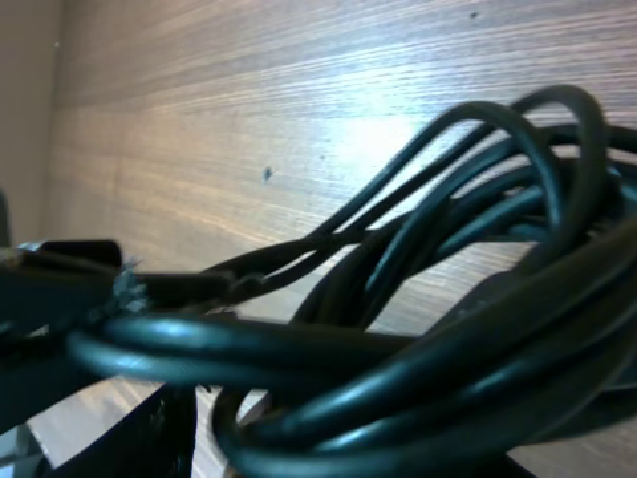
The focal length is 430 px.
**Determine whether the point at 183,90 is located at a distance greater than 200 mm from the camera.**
Yes

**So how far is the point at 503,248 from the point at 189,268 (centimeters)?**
27.0 cm or so.

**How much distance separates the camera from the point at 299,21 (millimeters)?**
The point at 299,21 sits about 306 mm away.

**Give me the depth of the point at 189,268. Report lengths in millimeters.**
Depth: 385 mm.

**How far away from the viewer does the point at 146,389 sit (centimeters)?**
42.9 cm from the camera.

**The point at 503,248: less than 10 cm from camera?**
No

